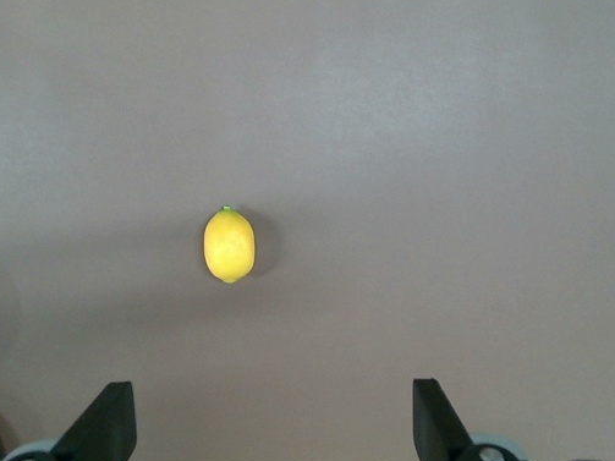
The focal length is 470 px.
range the point at (519, 34) to the table at (272, 428) ... 598 mm
the table at (272, 428) observed depth ... 648 mm
the point at (483, 434) camera depth ... 649 mm
range the point at (180, 180) to the point at (483, 434) ... 528 mm
the point at (202, 103) depth from viewpoint ... 581 mm
the point at (202, 103)–the point at (549, 275) distance ... 495 mm
distance camera to the point at (519, 34) ... 566 mm
